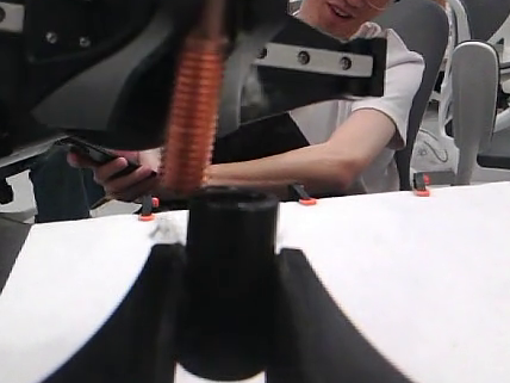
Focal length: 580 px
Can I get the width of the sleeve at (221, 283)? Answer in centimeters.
1.5cm.
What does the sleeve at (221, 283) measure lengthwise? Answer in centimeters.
3.3cm.
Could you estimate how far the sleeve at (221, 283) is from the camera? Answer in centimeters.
10.3cm.
